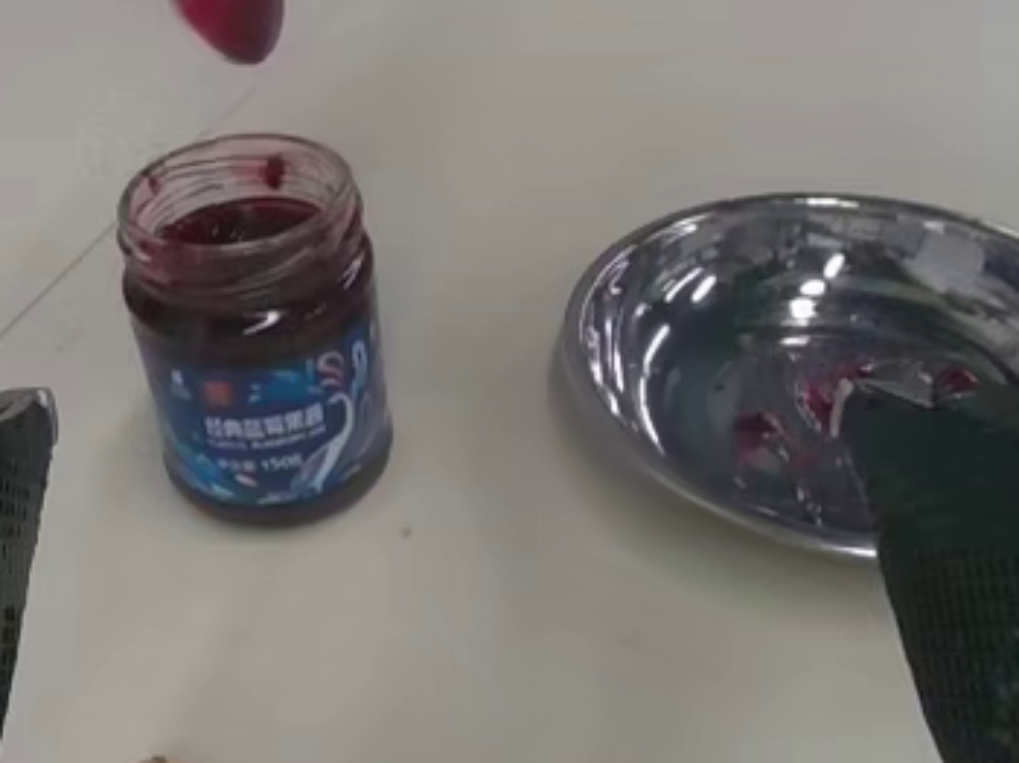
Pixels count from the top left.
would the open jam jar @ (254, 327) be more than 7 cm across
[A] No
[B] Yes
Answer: A
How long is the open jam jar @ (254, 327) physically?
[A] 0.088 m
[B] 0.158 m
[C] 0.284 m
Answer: A
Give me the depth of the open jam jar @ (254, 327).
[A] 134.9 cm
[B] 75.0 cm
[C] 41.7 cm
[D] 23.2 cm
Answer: D
